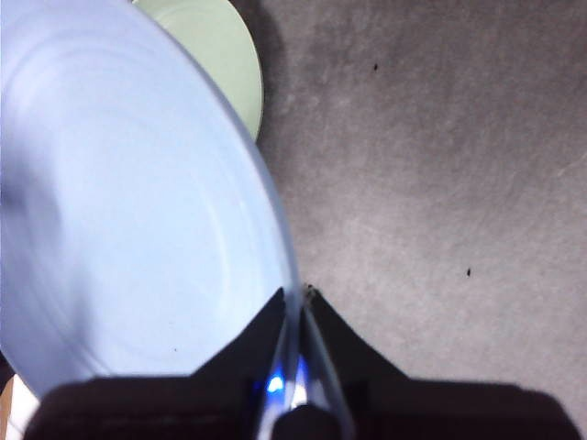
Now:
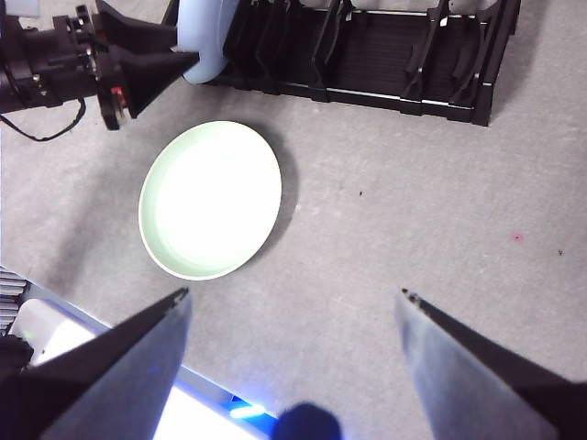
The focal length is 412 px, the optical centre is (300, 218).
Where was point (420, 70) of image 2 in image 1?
out of view
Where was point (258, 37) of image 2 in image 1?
out of view
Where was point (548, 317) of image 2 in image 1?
out of view
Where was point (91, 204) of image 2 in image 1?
hidden
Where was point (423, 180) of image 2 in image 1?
[470, 34]
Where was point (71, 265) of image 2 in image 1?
hidden
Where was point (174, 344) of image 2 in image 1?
on the gripper
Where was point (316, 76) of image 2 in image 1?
out of view
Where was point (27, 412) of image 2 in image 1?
on the gripper
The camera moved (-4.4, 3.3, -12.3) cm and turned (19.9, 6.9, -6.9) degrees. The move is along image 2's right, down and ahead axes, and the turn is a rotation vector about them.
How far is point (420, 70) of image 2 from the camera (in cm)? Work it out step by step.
In image 1: out of view, so can't triangulate
Depth ≈ 41.5 cm
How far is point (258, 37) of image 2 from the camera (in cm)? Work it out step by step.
In image 1: out of view, so can't triangulate
Depth ≈ 51.2 cm
